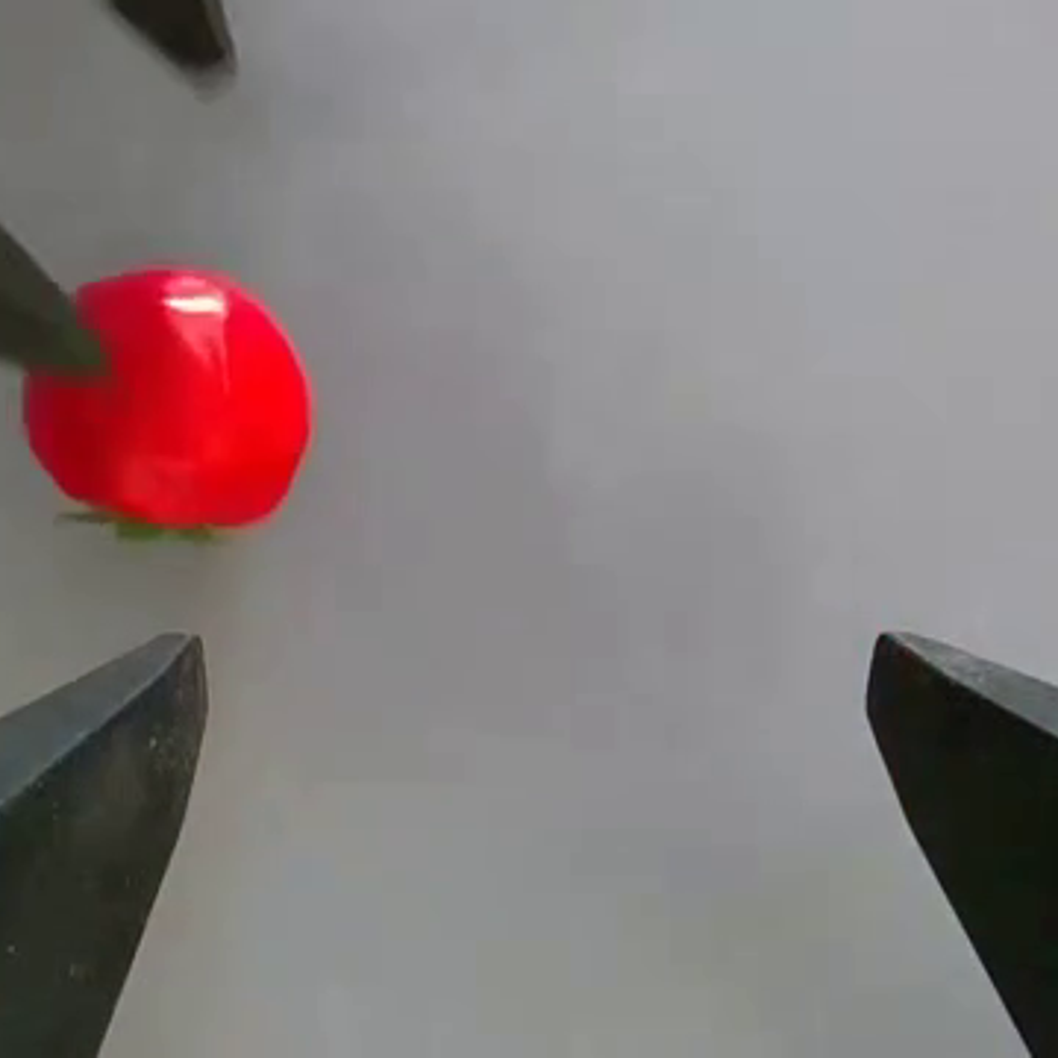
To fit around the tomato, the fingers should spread 65 mm.
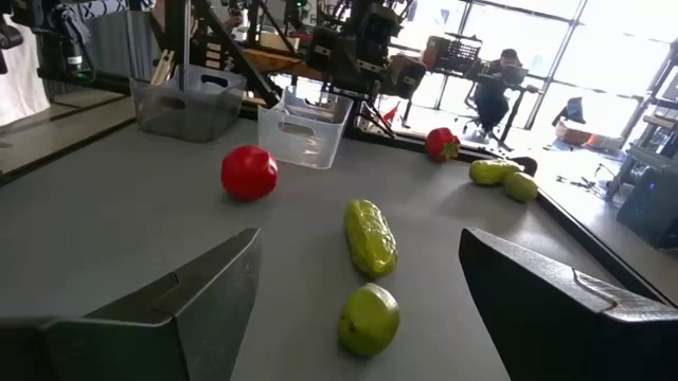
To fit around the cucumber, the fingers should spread 47 mm.
